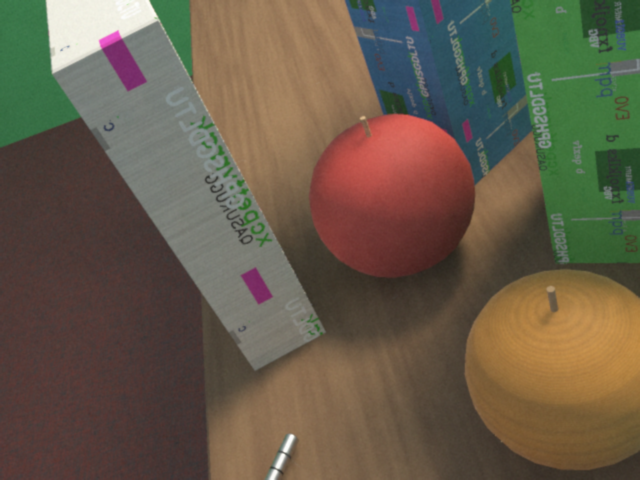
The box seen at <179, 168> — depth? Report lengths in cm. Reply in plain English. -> The box seen at <179, 168> lies at roughly 26.2cm from the camera.
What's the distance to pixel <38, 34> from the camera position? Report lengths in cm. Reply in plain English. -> Pixel <38, 34> sits 245.2cm from the camera.
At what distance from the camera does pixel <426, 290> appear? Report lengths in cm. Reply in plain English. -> The camera sees pixel <426, 290> at a depth of 33.6cm.
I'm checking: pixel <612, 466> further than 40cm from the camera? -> No
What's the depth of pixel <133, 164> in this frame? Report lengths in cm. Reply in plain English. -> From the viewpoint of this photo, pixel <133, 164> is 25.5cm away.
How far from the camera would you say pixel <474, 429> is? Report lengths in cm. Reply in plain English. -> In this image, the depth of pixel <474, 429> is roughly 27.4cm.
